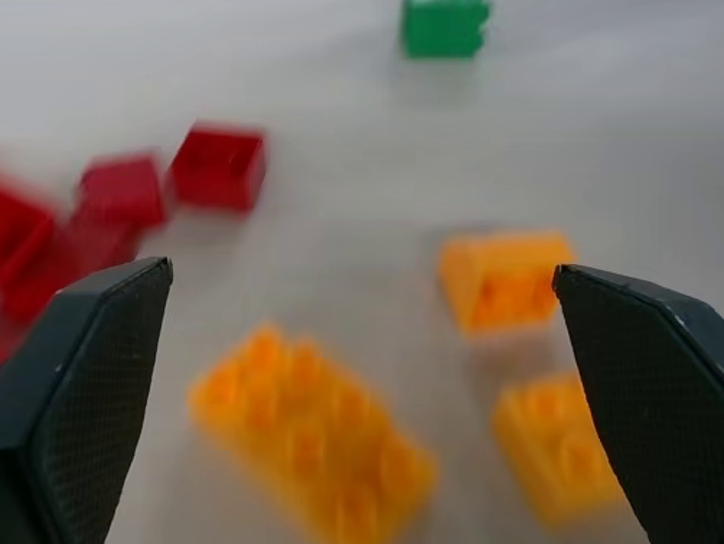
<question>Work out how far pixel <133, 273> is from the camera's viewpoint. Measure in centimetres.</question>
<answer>8.6</answer>
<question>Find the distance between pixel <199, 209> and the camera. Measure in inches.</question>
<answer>8.4</answer>
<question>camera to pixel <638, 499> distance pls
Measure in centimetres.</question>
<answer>8.1</answer>
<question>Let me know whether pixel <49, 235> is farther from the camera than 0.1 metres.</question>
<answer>yep</answer>
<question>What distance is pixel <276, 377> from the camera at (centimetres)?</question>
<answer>15.3</answer>
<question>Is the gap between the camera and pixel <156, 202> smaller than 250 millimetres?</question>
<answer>yep</answer>
